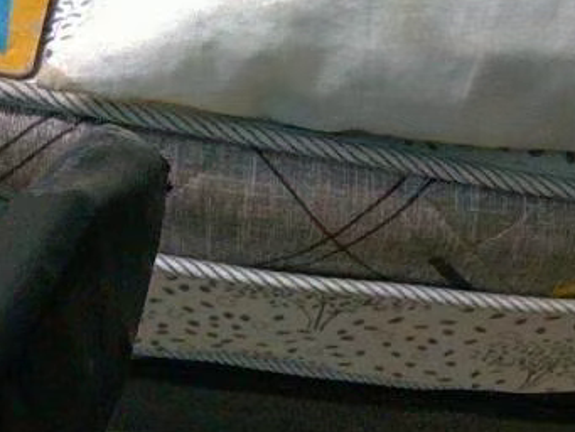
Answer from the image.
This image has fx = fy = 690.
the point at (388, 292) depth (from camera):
309 millimetres.
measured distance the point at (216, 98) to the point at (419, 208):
97 millimetres.
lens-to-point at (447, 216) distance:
286 millimetres.
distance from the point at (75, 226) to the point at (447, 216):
234 millimetres.
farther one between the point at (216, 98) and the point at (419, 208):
The point at (419, 208).
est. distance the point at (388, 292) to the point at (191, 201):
97 millimetres.
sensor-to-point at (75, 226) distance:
70 millimetres.
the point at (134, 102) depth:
259 millimetres.
